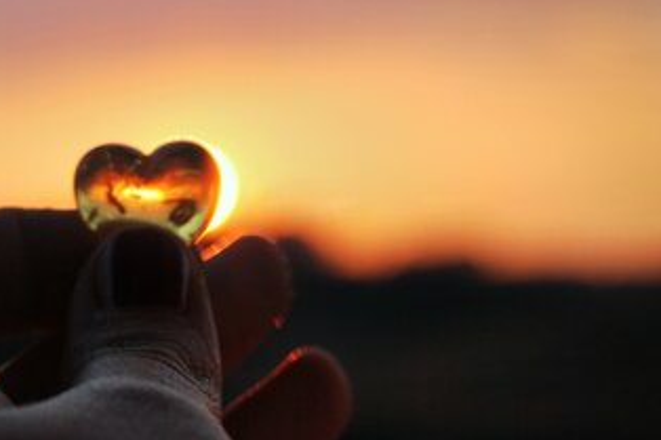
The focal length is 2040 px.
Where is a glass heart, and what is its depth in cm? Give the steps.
Pixel: (148, 188)
Opposite edges: (74, 184), (217, 190)
Apparent size = √((217 - 74)² + (190 - 184)²) = 143 px
Actual size ≈ 2.1 cm
Distance from the camera = focal length × actual size / apparent size = 2040 × 2.1 / 143 = 30.0 cm
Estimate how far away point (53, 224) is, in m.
0.32
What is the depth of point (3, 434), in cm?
23.2
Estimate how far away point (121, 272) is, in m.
0.27
